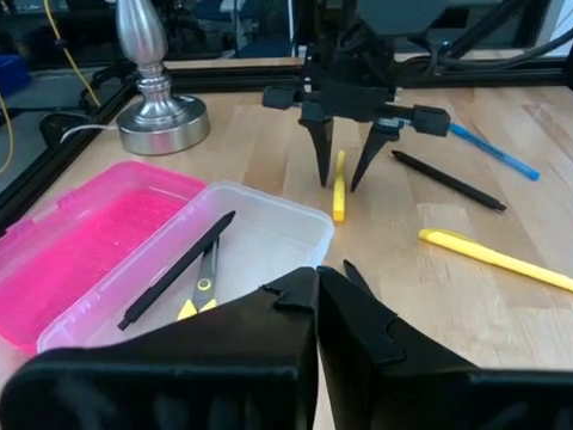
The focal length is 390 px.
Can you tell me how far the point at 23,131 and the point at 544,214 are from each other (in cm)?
315.3

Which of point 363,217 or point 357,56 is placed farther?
point 363,217

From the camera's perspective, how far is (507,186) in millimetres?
430

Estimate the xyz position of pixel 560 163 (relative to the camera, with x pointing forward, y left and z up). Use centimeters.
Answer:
(46.2, -31.8, 6.0)

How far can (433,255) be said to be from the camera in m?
0.353

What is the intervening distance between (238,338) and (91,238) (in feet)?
1.227

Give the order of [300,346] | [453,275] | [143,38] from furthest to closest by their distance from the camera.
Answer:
[143,38] → [453,275] → [300,346]

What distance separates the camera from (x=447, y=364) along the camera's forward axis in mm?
58

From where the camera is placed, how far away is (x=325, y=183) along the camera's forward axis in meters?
0.434

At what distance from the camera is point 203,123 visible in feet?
1.766

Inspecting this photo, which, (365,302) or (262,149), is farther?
(262,149)

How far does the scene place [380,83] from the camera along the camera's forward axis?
344 millimetres

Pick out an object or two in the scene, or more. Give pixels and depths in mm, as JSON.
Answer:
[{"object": "black pen", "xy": [176, 271], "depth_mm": 323}, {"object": "table", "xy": [383, 227], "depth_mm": 384}]

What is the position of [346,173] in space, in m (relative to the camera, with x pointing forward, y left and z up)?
(0.459, -0.070, 0.048)

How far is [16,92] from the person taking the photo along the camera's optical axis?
321.2cm

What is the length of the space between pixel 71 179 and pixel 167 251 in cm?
23.1

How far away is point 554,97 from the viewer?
1.981 feet

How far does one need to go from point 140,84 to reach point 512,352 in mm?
503
